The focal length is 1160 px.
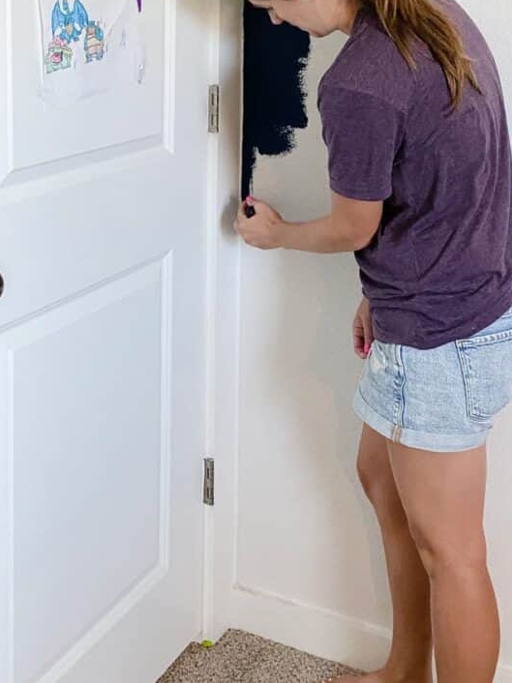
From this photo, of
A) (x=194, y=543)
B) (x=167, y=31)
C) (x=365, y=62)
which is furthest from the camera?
(x=194, y=543)

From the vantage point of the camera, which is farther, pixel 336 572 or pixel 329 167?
pixel 336 572

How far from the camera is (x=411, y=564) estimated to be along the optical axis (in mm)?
2106

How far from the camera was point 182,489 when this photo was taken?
88.0 inches

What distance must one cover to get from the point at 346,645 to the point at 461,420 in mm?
714

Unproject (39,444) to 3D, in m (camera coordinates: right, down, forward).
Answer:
(-0.33, 0.16, 1.73)

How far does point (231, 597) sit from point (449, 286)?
0.97 metres

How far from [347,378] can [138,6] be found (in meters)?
0.80

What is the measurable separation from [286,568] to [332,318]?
0.54 meters

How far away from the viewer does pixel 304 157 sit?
2.16 m

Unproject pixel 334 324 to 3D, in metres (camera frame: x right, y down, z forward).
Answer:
(0.15, -0.03, 2.20)

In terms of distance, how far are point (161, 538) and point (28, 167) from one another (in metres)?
0.85

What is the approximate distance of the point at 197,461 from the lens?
7.51 ft

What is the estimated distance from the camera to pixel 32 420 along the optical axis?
5.60 feet

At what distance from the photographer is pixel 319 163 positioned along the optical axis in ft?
7.04

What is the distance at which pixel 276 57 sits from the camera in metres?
2.14

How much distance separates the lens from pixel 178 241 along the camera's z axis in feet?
6.77

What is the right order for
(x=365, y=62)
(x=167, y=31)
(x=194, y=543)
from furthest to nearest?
(x=194, y=543) → (x=167, y=31) → (x=365, y=62)

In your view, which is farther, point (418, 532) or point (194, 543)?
point (194, 543)

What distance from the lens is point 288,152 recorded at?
2173 mm

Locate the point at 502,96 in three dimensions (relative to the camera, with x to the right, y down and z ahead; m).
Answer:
(0.39, -0.39, 1.86)

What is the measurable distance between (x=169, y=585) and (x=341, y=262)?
2.29ft
